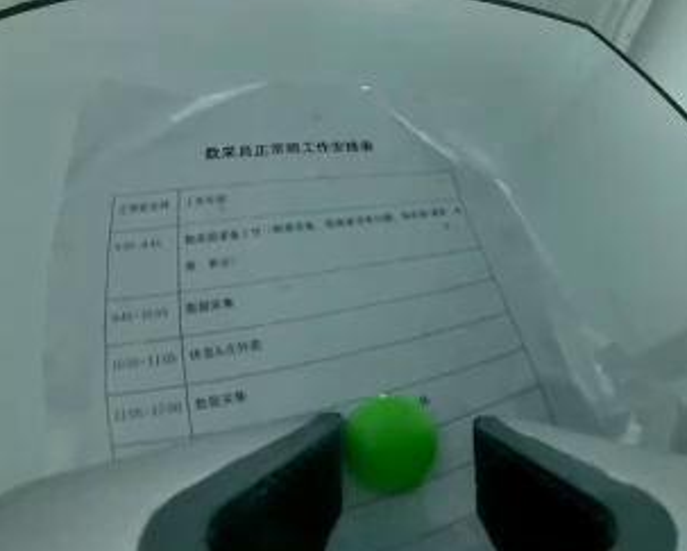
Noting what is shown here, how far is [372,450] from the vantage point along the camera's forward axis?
107 mm

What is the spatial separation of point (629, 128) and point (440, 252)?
0.260 metres

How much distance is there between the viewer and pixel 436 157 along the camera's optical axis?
0.171 metres

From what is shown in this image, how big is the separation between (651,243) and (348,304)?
7.79 inches

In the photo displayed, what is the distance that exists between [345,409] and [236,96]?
16.8 cm

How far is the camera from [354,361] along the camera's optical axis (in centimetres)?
12.1

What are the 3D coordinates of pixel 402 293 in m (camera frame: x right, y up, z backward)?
(0.023, -0.007, -0.134)

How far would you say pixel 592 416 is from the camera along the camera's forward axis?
0.376 ft

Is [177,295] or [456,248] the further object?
[456,248]

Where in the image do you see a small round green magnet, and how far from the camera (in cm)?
[388, 443], 10.6 cm

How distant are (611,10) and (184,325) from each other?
2799 mm

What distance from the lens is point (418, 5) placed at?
27.3cm

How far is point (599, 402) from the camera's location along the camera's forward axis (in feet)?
0.386

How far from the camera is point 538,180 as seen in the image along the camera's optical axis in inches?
6.86

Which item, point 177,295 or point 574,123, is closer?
point 177,295

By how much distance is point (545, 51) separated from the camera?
271mm

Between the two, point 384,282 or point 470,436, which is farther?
point 384,282

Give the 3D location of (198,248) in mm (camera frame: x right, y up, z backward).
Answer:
(-58, 10, -135)
